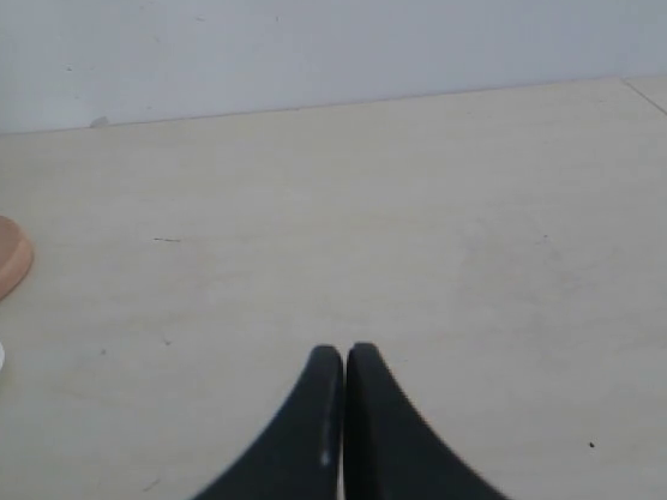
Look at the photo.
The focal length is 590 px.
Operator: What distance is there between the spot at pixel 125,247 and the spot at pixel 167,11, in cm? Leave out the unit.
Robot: 26.2
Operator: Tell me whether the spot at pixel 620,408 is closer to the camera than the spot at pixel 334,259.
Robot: Yes.
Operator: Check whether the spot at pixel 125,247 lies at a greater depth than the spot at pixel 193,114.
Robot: No.
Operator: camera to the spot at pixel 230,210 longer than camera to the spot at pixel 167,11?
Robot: No.
